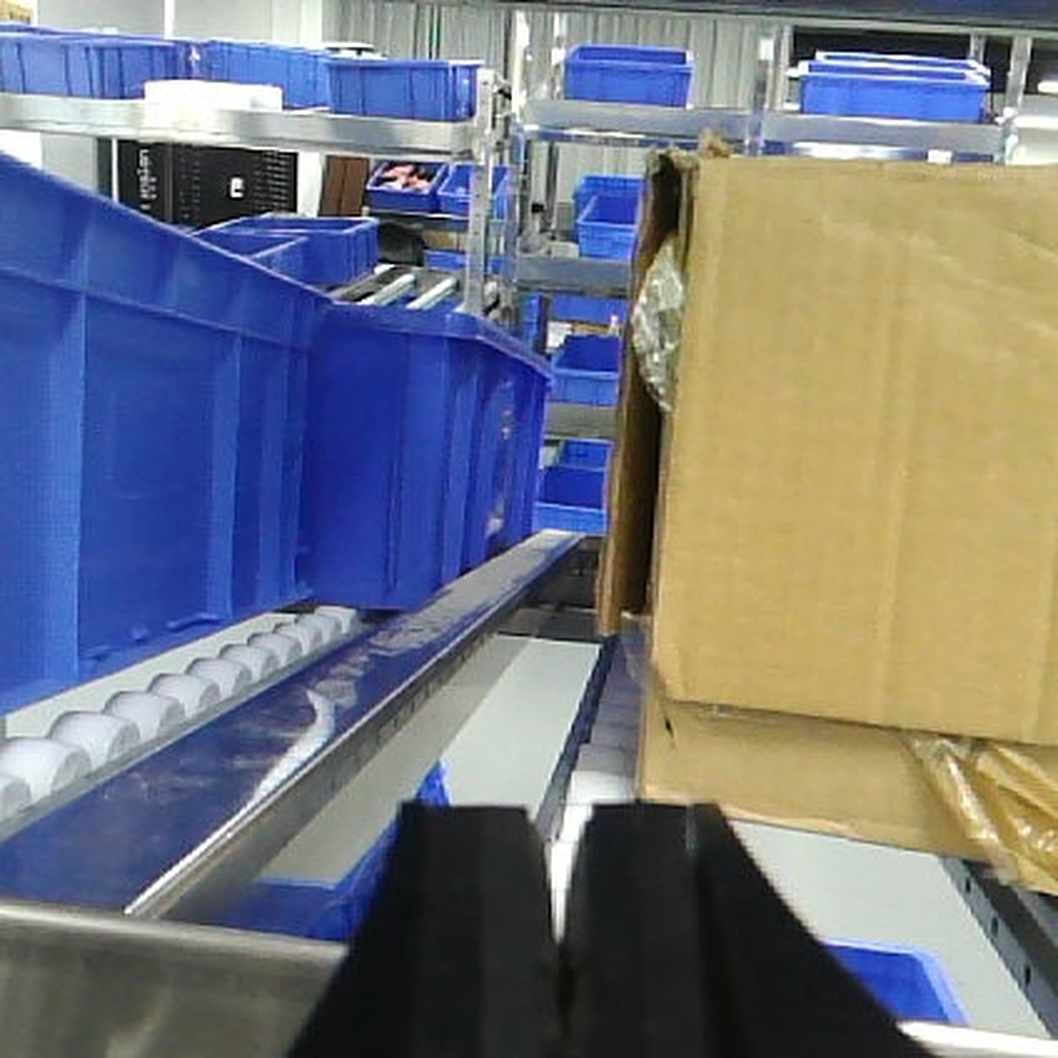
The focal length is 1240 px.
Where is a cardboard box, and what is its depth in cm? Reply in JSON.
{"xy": [1009, 472], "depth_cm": 34.3}
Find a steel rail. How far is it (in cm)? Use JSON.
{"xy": [36, 1046], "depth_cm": 20.5}
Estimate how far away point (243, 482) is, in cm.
56.8
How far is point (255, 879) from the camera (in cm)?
27.2
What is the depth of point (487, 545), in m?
0.843
